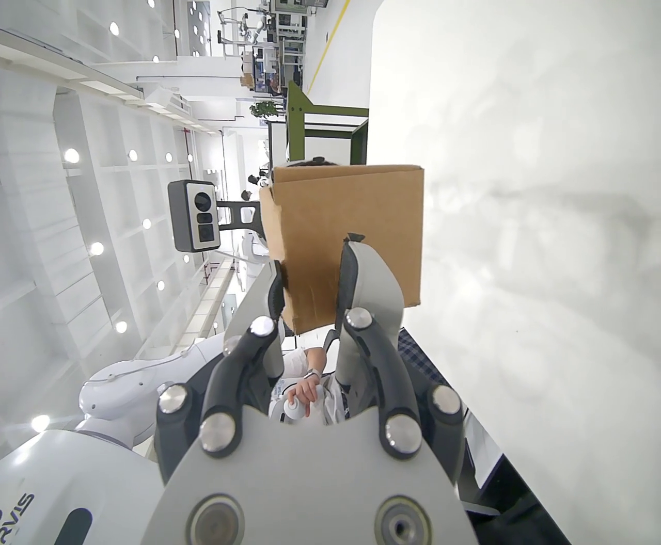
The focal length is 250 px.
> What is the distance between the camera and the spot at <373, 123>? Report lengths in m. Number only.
0.538
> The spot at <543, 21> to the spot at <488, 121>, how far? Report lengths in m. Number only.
0.090
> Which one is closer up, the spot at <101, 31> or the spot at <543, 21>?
spot at <543, 21>
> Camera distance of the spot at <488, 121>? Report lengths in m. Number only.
0.247
